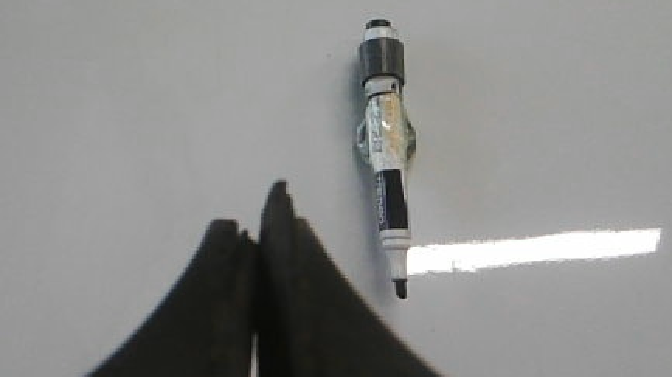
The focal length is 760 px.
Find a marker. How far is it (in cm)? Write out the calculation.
Location: (387, 134)
Endpoints: (386, 20), (386, 255)
Apparent size = 255 - 20 = 235 px
Actual size ≈ 11.7 cm
Distance from the camera = focal length * actual size / apparent size = 760 * 11.7 / 235 = 37.8 cm
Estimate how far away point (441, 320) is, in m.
0.36
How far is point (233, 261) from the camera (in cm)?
10.7
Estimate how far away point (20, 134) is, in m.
0.41
